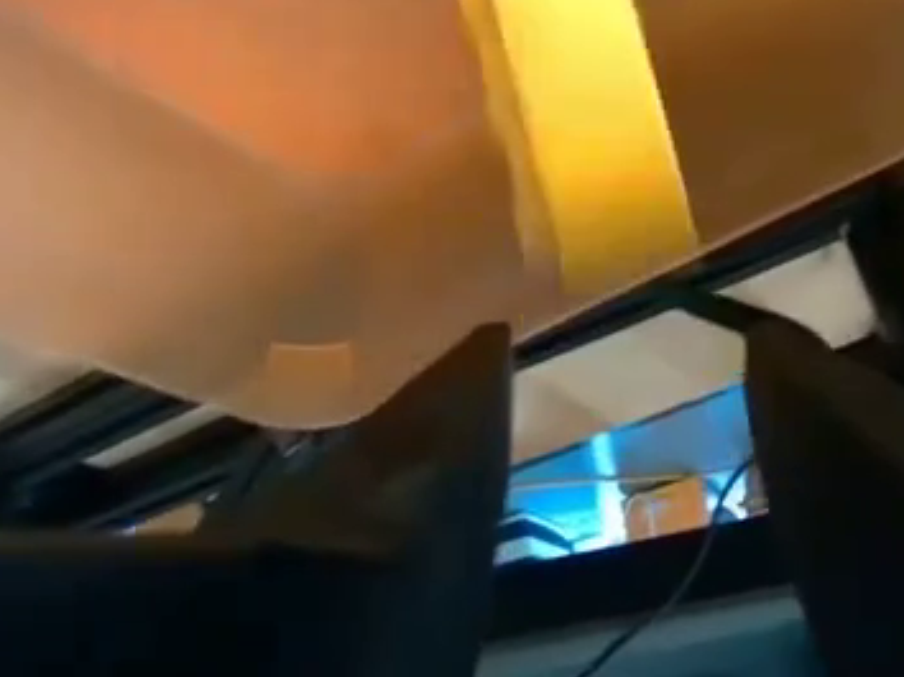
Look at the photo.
From the hand's current position, the long yellow plastic block @ (563, 54) is to the left.
Along the tool axis, the long yellow plastic block @ (563, 54) sits beyond the tool tip by 8 millimetres.
